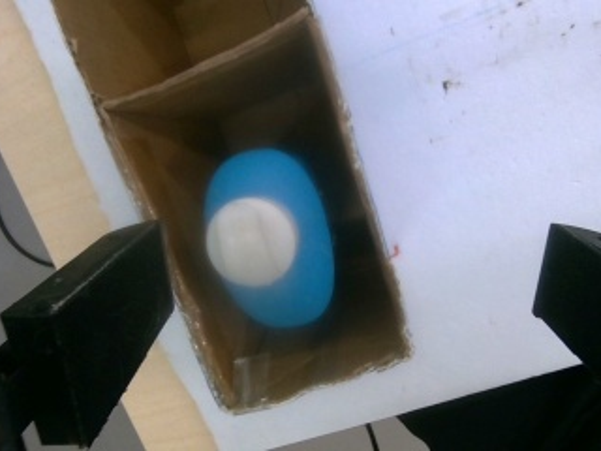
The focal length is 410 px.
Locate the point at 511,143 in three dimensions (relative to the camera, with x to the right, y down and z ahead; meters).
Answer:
(0.164, -0.063, 0.310)

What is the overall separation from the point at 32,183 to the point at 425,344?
38.5 cm

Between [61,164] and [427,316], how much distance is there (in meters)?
0.353

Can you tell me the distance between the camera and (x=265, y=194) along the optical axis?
0.156 m

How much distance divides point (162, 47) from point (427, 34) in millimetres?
191

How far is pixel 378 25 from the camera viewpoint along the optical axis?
12.05 inches

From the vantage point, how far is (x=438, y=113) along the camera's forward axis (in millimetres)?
312

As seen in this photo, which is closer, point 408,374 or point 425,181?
point 425,181

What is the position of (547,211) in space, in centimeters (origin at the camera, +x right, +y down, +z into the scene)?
(19.6, -1.1, 31.6)

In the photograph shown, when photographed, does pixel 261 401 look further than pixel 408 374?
No

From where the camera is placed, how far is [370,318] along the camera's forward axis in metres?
0.237

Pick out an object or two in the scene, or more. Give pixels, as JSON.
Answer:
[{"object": "box", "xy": [355, 215]}]

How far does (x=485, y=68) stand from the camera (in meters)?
0.303

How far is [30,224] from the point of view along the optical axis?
110.9 cm

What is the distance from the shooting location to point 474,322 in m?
0.339

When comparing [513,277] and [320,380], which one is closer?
[320,380]

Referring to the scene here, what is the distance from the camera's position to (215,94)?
22.6 centimetres

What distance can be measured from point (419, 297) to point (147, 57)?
267 millimetres
